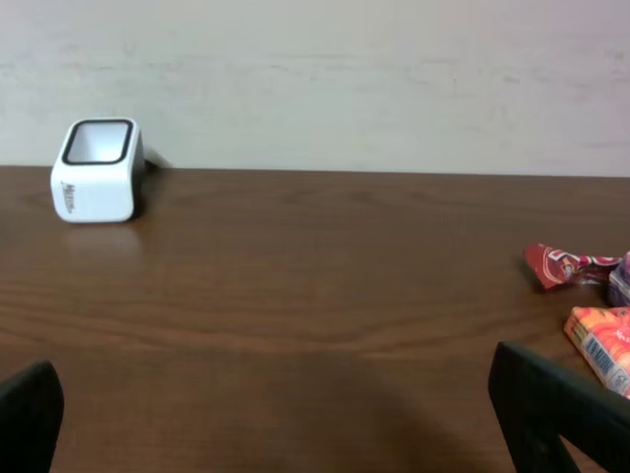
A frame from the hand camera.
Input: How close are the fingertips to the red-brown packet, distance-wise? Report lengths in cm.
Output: About 36.6 cm.
